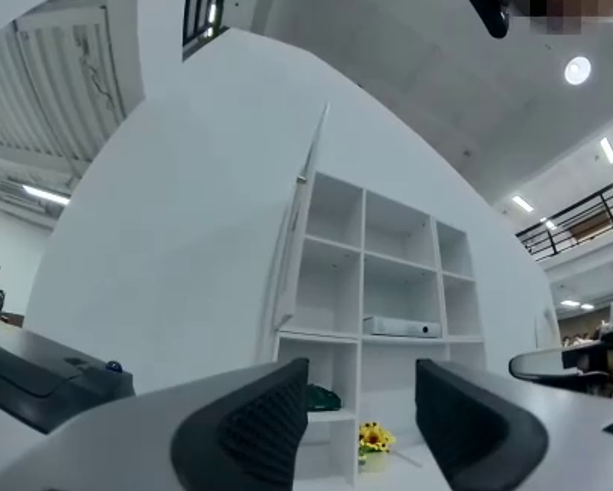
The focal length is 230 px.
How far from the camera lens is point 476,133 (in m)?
4.155

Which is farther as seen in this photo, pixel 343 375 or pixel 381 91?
pixel 381 91

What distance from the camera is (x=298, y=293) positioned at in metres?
0.957

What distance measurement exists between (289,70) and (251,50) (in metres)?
0.392

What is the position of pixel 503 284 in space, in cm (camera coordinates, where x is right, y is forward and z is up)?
(163.0, 144.6, -33.5)

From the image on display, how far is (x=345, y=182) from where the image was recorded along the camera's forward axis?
0.971 meters

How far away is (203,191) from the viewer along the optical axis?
1.048m

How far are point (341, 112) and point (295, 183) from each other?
866 mm

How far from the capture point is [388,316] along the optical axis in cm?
102.5

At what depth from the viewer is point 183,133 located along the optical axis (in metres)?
1.137

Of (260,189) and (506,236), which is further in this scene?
(506,236)

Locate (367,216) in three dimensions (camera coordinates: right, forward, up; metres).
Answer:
(0.318, 1.168, 0.154)

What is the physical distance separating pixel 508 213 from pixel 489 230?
5.110m

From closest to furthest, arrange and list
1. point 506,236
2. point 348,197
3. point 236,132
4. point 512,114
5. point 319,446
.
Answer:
point 319,446, point 348,197, point 236,132, point 506,236, point 512,114

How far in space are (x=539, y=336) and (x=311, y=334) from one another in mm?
2298

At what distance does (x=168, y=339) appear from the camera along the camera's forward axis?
781 mm

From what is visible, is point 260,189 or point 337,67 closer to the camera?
point 260,189

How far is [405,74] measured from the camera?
3713 millimetres

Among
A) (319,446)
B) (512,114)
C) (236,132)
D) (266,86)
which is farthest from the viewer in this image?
(512,114)

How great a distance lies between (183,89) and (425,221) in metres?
1.658

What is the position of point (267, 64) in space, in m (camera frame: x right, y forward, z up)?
(-0.378, 1.614, 1.450)

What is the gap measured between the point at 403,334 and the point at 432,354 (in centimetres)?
47.8

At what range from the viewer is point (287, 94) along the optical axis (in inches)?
59.58
